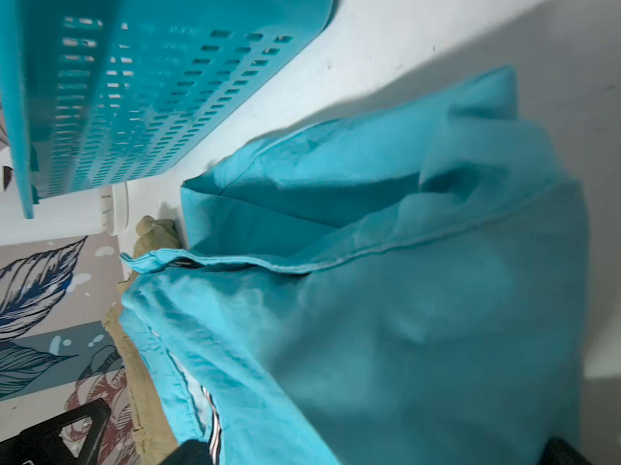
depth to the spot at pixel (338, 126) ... 13.1cm
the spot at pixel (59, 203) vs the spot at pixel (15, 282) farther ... the spot at pixel (15, 282)
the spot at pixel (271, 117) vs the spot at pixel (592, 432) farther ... the spot at pixel (271, 117)
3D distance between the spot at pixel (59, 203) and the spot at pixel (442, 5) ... 51.9cm
